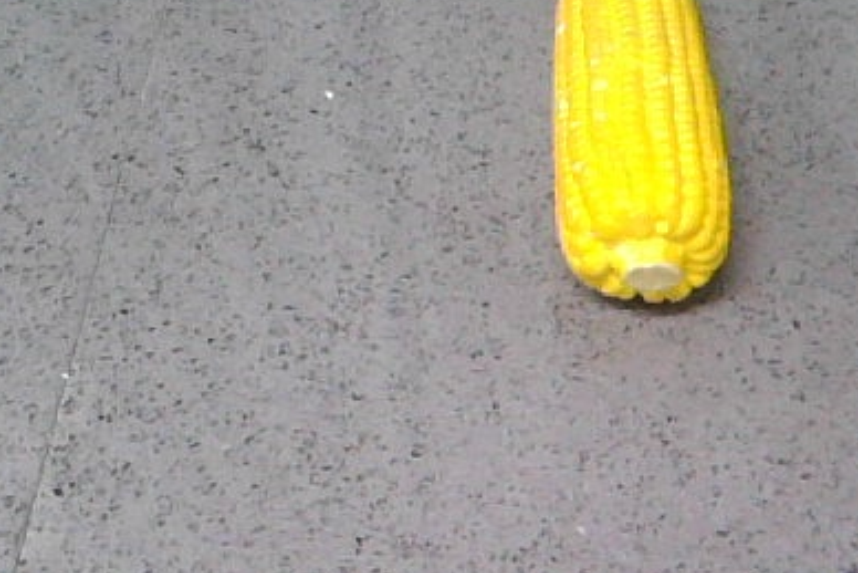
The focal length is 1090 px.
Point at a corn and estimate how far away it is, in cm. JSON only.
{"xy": [637, 127], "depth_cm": 31.3}
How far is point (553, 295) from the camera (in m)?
0.34
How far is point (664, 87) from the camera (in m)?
0.32
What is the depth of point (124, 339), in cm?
32.6
